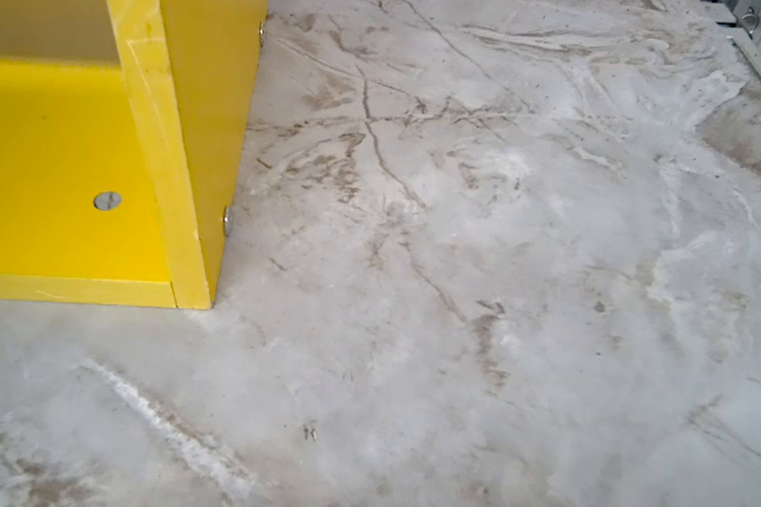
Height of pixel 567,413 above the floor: 0 mm.
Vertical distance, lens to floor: 164 mm.
